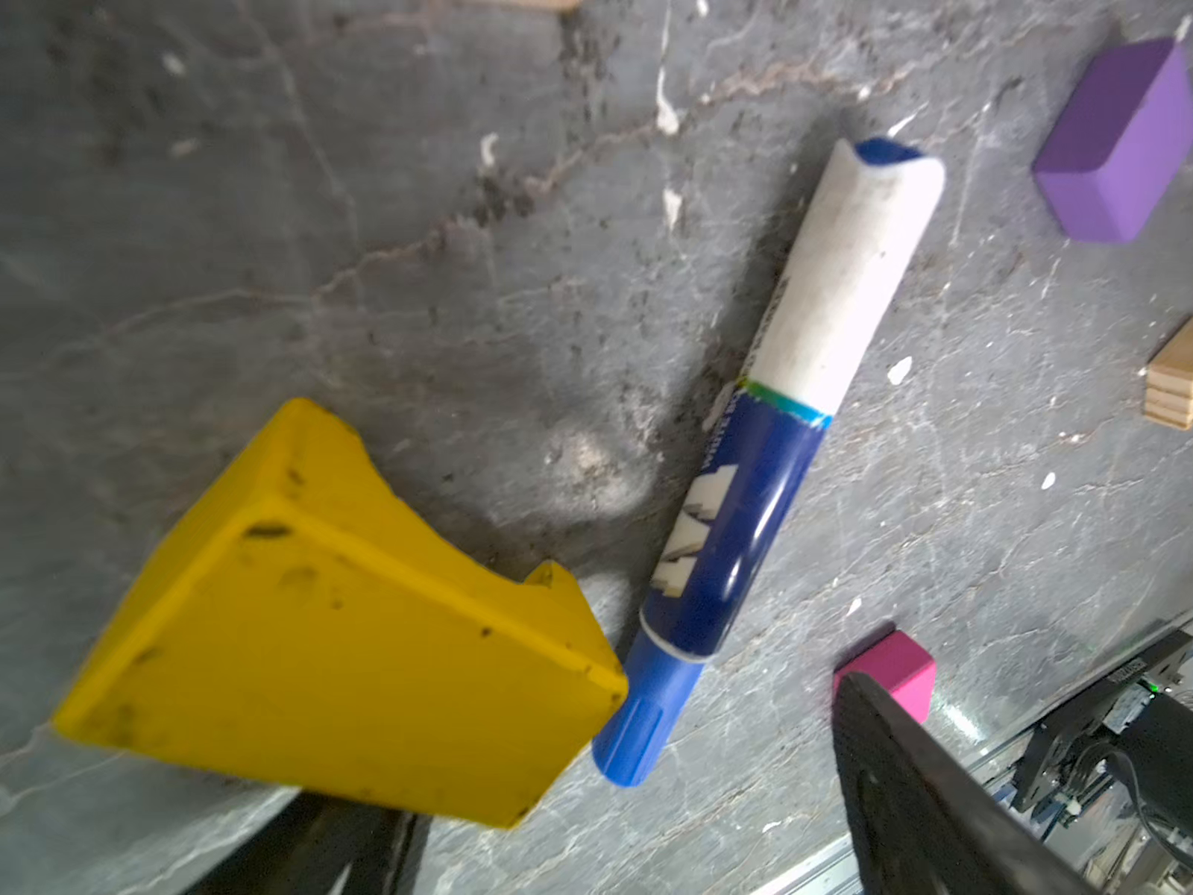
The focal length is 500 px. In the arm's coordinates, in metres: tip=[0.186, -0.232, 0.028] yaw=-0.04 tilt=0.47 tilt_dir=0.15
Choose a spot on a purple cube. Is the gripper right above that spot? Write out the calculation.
Purple cube: pixel (1122, 138)
Where the gripper would land: (616, 674)
Offset right in the picture: about 0.119 m
Offset up in the picture: about 0.096 m
Picture right, in the arm's axes = (cos(yaw), sin(yaw)) = (cos(-0.04), sin(-0.04)) = (0.999, -0.040)
Picture up, in the arm's axes = (-sin(yaw), cos(yaw)) = (0.040, 0.999)
Move = offset right * picture right + offset up * picture up = 0.119 * (0.999, -0.040) + 0.096 * (0.040, 0.999) = (0.123, 0.091) m
Target = tip + move = (0.186, -0.232) + (0.123, 0.091) = (0.309, -0.141) m
Length of the move = sqrt(0.123^2 + 0.091^2) = 0.153 m
Lined up (within 0.02 m)? 0.153 >= 0.02, so no
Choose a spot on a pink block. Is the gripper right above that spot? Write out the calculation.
Pink block: pixel (898, 663)
Where the gripper would land: (616, 674)
Offset right in the picture: about 0.100 m
Offset up in the picture: about -0.045 m (measured in the arm's xy plane; from this camera angle, the point appears above the landing spot)
Picture right, in the arm's axes = (cos(yaw), sin(yaw)) = (cos(-0.04), sin(-0.04)) = (0.999, -0.040)
Picture up, in the arm's axes = (-sin(yaw), cos(yaw)) = (0.040, 0.999)
Move = offset right * picture right + offset up * picture up = 0.100 * (0.999, -0.040) + (-0.045) * (0.040, 0.999) = (0.098, -0.049) m
Target = tip + move = (0.186, -0.232) + (0.098, -0.049) = (0.284, -0.281) m
Length of the move = sqrt(0.098^2 + (-0.049)^2) = 0.110 m
Lined up (within 0.02 m)? 0.110 >= 0.02, so no
